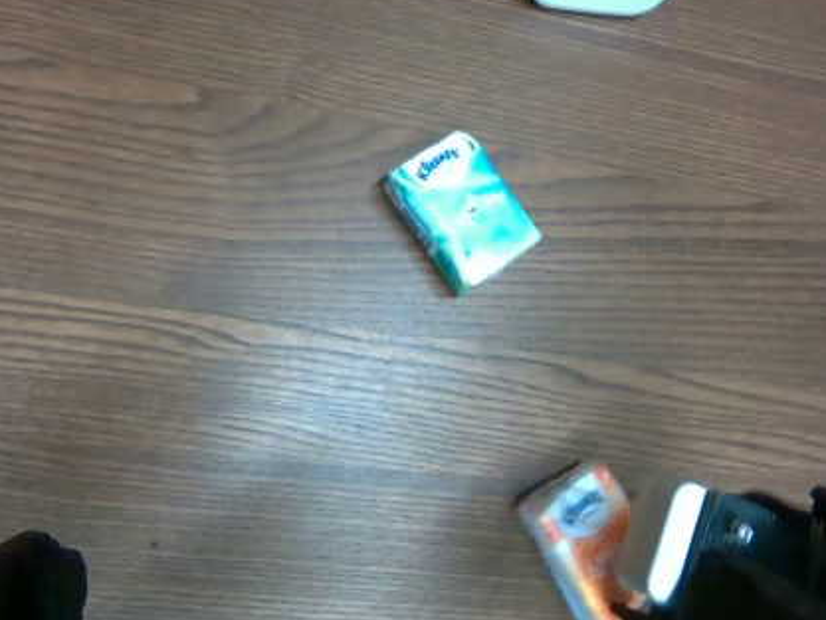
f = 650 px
| forward distance from the gripper tips along the gripper's axis to the teal tissue pack at (464, 212) | 263 millimeters. |
| the teal tissue pack at (464, 212) lateral offset from jaws | Right: 45 millimeters. |
